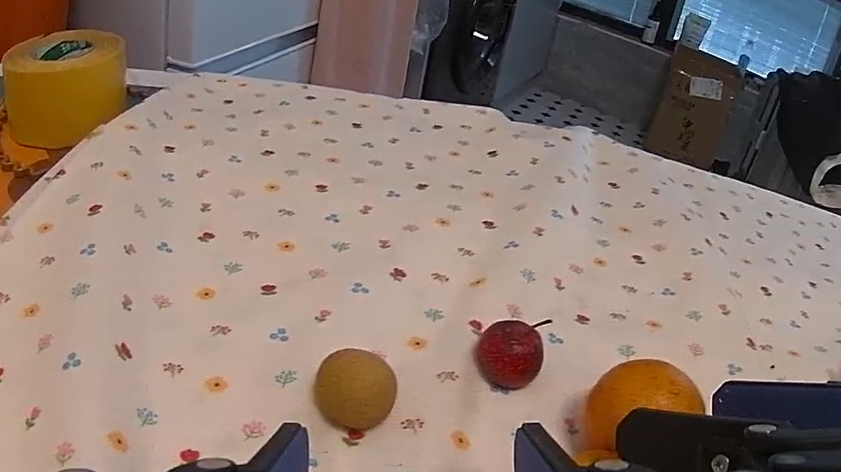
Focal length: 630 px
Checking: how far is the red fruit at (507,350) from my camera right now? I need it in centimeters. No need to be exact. 23 centimeters or so.
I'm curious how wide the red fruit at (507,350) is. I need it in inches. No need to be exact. 1 inch wide.
